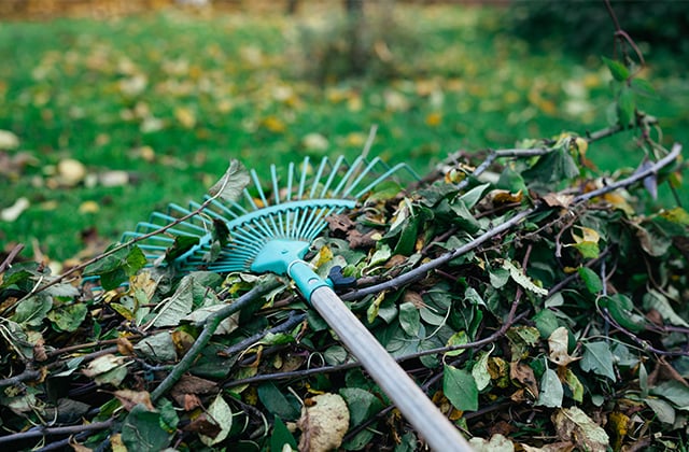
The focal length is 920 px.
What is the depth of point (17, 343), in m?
1.160
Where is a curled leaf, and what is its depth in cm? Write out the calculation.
Position in the image: (231, 182)
Endpoints: (220, 196), (243, 166)
Size in the image = √((243 - 220)² + (196 - 166)²) = 38 px
Physical size ≈ 5.3 cm
Depth = focal length × physical size / size in the image = 920 × 5.3 / 38 = 128.3 cm
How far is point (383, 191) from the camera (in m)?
1.438
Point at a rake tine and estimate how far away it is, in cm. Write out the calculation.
Position in the image: (318, 178)
Endpoints: (310, 198), (325, 157)
Size in the image = √((325 - 310)² + (198 - 157)²) = 44 px
Physical size ≈ 7.1 cm
Depth = focal length × physical size / size in the image = 920 × 7.1 / 44 = 148.5 cm
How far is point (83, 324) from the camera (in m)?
1.267
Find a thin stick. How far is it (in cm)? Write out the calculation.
Position in the image: (505, 227)
Endpoints: (343, 298), (679, 150)
Size in the image = √((679 - 343)² + (298 - 150)²) = 367 px
Physical size ≈ 49.2 cm
Depth = focal length × physical size / size in the image = 920 × 49.2 / 367 = 123.3 cm
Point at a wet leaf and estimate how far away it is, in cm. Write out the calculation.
Position in the image: (219, 420)
Endpoints: (212, 445), (221, 394)
Size in the image = √((221 - 212)² + (445 - 394)²) = 52 px
Physical size ≈ 6.3 cm
Depth = focal length × physical size / size in the image = 920 × 6.3 / 52 = 111.5 cm
